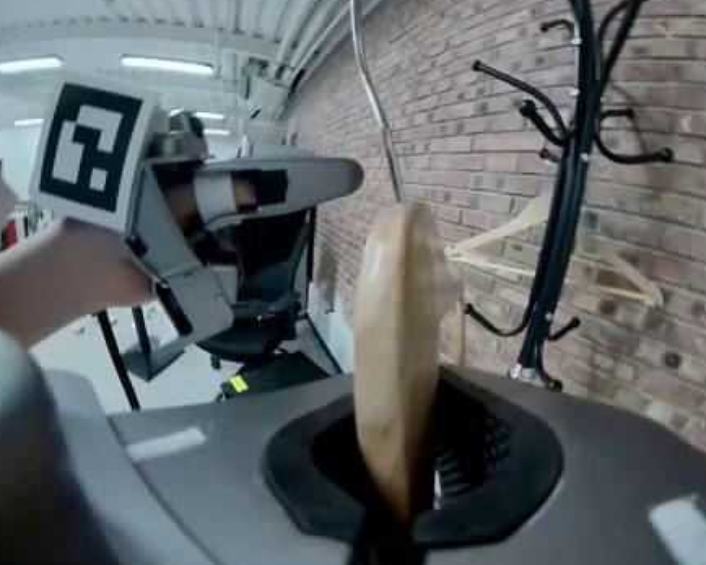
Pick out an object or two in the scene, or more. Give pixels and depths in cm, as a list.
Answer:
- rack (571, 158): 21.7 cm

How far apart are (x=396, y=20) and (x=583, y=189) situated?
53.70 inches

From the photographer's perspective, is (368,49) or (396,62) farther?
(368,49)

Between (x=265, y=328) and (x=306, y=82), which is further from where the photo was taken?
(x=306, y=82)

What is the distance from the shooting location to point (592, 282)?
0.353m

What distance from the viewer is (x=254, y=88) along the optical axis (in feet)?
9.928

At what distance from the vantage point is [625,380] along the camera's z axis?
0.980ft

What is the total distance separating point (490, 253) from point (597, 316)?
31.6 cm

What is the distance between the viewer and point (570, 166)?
0.732 feet

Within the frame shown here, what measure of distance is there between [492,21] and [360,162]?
911mm

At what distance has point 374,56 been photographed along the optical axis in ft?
3.389

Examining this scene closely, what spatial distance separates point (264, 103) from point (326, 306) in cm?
386.8

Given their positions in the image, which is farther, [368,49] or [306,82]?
[306,82]

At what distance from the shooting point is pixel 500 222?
21.56 inches

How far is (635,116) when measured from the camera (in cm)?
19.7

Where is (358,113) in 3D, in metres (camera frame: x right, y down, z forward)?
(-0.013, -0.958, 1.225)

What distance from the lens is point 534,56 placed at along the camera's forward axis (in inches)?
13.60

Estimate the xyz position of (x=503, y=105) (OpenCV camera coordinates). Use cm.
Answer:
(38.1, -47.6, 46.6)
